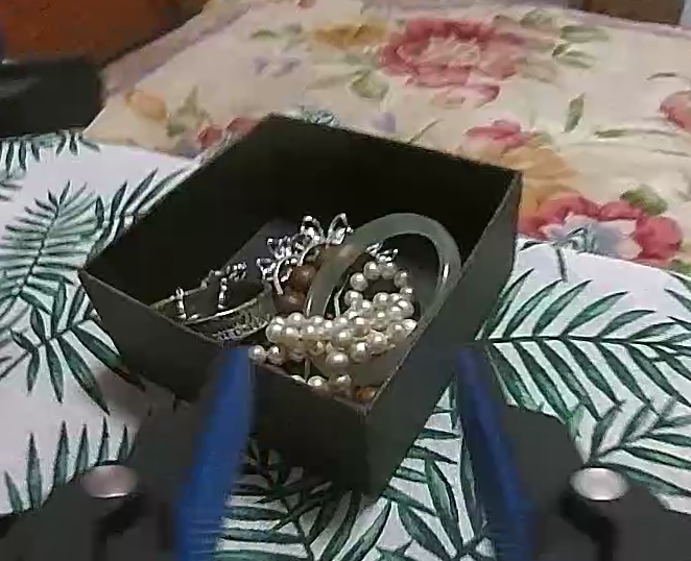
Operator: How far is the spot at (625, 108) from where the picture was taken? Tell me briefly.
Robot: Looks like 94.1 cm.
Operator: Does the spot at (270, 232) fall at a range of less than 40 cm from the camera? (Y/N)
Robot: Y
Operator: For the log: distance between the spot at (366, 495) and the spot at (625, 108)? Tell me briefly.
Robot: The distance is about 91.8 cm.
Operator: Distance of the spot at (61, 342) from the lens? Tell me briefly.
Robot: Estimated at 28.4 cm.
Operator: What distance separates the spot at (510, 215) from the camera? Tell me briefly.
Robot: Maybe 25.0 cm.
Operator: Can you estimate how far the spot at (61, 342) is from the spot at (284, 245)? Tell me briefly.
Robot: roughly 11.7 cm
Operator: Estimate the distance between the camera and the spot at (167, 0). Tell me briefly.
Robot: Roughly 132.5 cm from the viewpoint.
